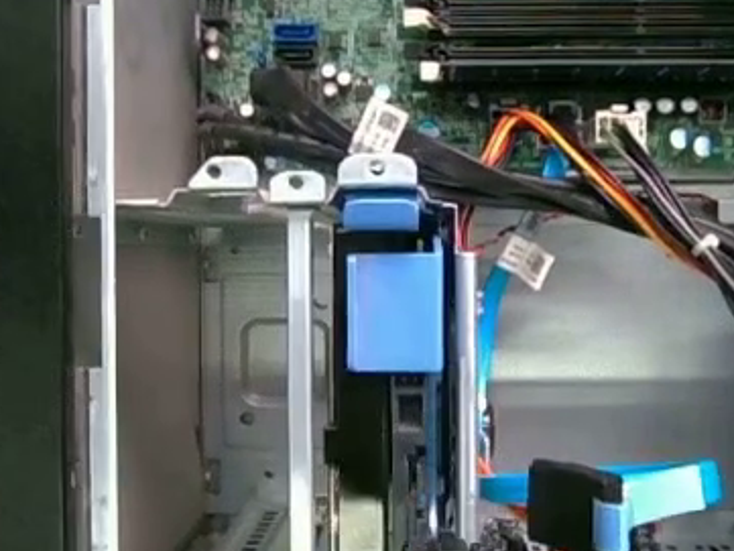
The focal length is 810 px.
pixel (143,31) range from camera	10.0in
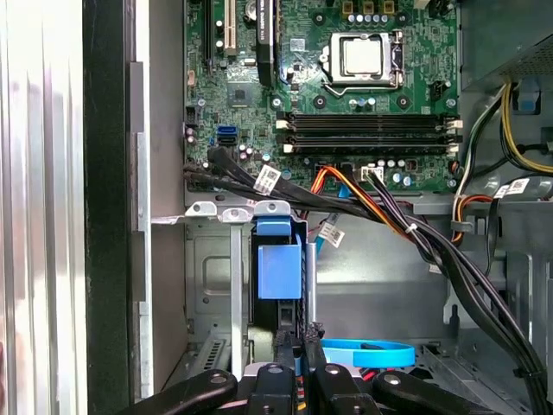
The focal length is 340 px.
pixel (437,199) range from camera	12.4in
